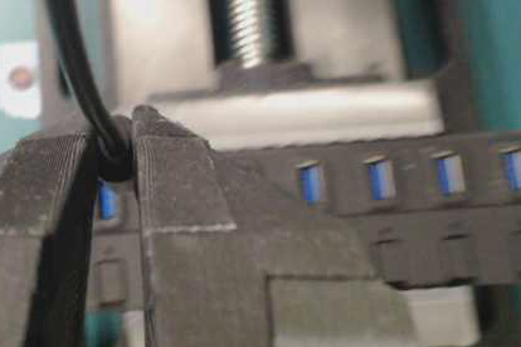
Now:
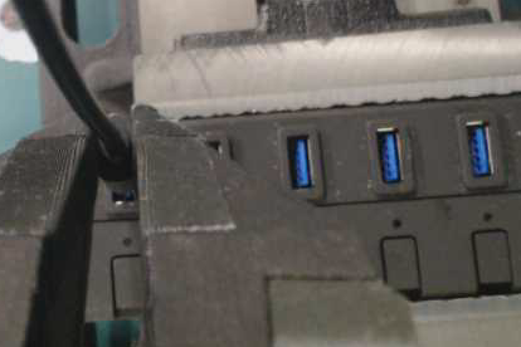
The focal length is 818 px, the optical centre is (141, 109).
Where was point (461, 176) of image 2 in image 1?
[364, 200]
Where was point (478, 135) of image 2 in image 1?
[377, 169]
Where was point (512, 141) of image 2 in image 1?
[403, 173]
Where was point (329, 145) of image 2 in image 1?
[263, 176]
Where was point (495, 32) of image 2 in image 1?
[393, 89]
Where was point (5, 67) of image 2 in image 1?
[10, 122]
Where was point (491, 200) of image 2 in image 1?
[388, 218]
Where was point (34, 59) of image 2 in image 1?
[35, 112]
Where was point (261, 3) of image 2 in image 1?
[213, 69]
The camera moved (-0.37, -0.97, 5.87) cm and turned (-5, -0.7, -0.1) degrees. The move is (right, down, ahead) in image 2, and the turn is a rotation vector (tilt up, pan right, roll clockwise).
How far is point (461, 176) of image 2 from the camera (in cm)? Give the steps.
In image 1: (364, 200)
Lens distortion: small
Corrected for the turn = (364, 200) rotated by (5, 0.7, 0.1) degrees = (373, 129)
Shift in x = 373 - 461 = -88 px
Pixels from centre = 373 - 141 = 232 px
Depth = (focal length · move right - pixels from centre · move ahead) / shift = (818 · (-0.37) - 232 · 5.87) / (-88) = (-302.66 - 1361.84) / (-88) = -1664.5 / (-88) = 18.9 cm
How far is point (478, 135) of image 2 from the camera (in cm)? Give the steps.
In image 1: (377, 169)
Lens distortion: small
Corrected for the turn = (377, 169) rotated by (5, 0.7, 0.1) degrees = (387, 98)
Shift in x = 387 - 478 = -91 px
Pixels from centre = 387 - 141 = 246 px
Depth = (focal length · move right - pixels from centre · move ahead) / shift = (818 · (-0.37) - 246 · 5.87) / (-91) = (-302.66 - 1444.02) / (-91) = -1746.68 / (-91) = 19.2 cm
